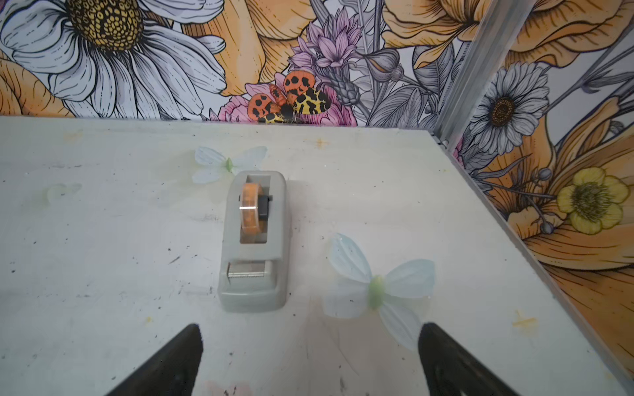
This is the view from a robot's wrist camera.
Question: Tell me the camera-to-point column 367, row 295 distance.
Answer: Point column 367, row 295 is at a depth of 197mm.

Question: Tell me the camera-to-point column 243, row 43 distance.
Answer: Point column 243, row 43 is at a depth of 347mm.

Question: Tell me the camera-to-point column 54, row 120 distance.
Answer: Point column 54, row 120 is at a depth of 368mm.

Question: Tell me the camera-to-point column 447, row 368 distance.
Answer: Point column 447, row 368 is at a depth of 74mm.

